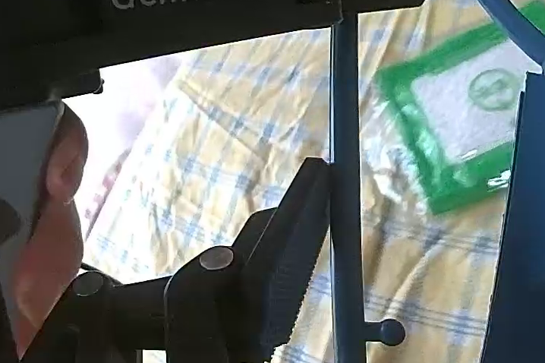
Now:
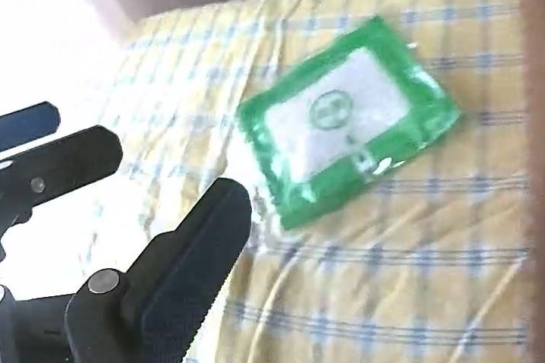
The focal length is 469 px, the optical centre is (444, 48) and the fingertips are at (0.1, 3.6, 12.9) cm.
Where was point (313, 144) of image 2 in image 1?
[472, 124]
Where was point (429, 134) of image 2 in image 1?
out of view
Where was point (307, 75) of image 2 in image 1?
[463, 49]
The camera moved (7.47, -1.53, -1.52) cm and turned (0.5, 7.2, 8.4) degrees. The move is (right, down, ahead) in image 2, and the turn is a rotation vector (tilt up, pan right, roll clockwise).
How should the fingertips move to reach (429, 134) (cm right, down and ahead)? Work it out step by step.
In image 1: out of view, so can't triangulate
Depth by eye ≈ 29.3 cm
Right of the camera = (x - centre x) * depth / focal length = (429 - 444) * 29.3 / 469 = -0.9 cm
Down from the camera = (y - centre y) * depth / focal length = (134 - 48) * 29.3 / 469 = 5.4 cm
Offset = (right, down, depth) - fingertips = (-0.9, 5.4, 29.3) - (0.1, 3.6, 12.9) = (-1.0, 1.8, 16.4) cm
Between the fingers? no
